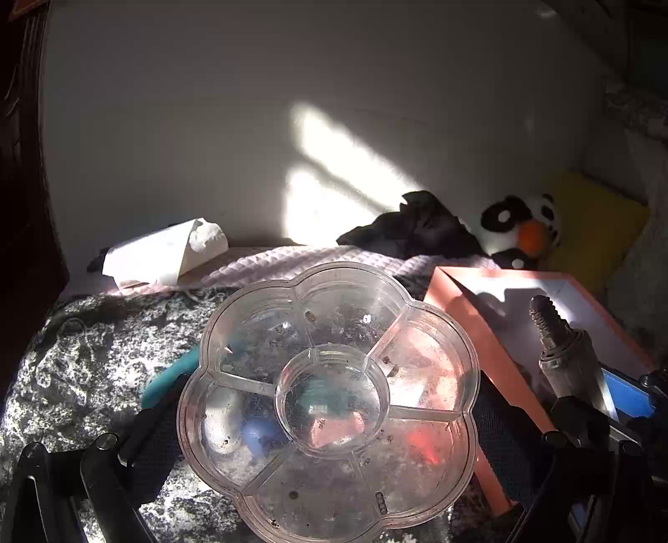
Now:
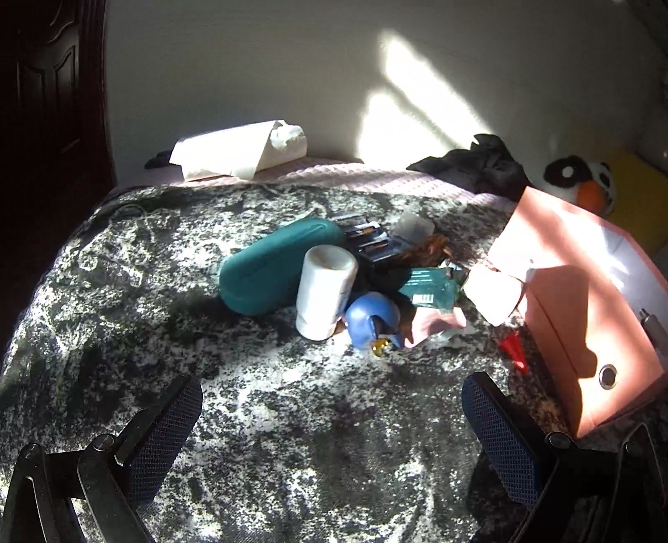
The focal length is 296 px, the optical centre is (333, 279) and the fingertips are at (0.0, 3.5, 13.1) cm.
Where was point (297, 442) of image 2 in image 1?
[211, 538]
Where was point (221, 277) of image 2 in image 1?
[143, 402]
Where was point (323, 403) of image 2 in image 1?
[230, 508]
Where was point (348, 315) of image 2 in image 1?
[245, 435]
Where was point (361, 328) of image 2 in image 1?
[256, 445]
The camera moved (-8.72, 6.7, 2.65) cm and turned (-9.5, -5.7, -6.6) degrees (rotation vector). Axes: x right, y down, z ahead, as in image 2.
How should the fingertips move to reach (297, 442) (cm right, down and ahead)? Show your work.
Match in image 1: (211, 538)
Lens distortion: too large to triangulate
Depth by eye ≈ 19.4 cm
Right of the camera ≈ -2.6 cm
Down from the camera ≈ 12.0 cm
Offset = (right, down, depth) − fingertips = (-2.6, 12.0, 19.4) − (0.0, 3.5, 13.1) = (-2.6, 8.5, 6.3) cm
Would the fingertips close on that exact spot? no
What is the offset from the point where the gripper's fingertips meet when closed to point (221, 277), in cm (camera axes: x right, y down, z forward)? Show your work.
Match in image 1: (143, 402)
Lens distortion: too large to triangulate
Depth by eye ≈ 25.8 cm
Right of the camera ≈ -10.3 cm
Down from the camera ≈ -0.2 cm
Offset = (right, down, depth) − fingertips = (-10.3, -0.2, 25.8) − (0.0, 3.5, 13.1) = (-10.3, -3.7, 12.7) cm
Would the fingertips close on that exact spot? no
